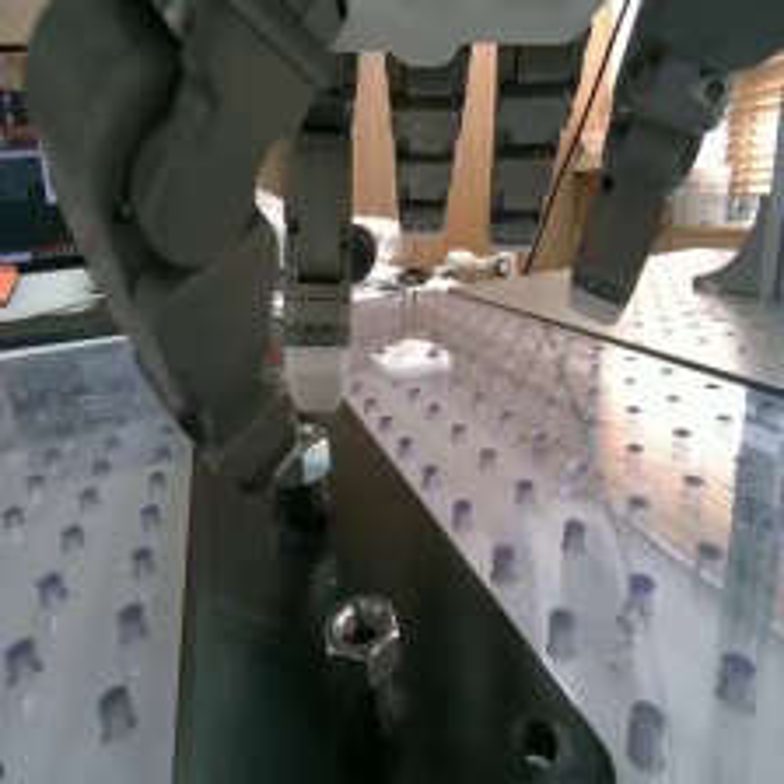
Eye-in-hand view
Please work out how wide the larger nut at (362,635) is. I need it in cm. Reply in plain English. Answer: The larger nut at (362,635): about 1.2 cm.
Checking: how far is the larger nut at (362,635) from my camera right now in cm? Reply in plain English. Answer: The depth is 8.9 cm.
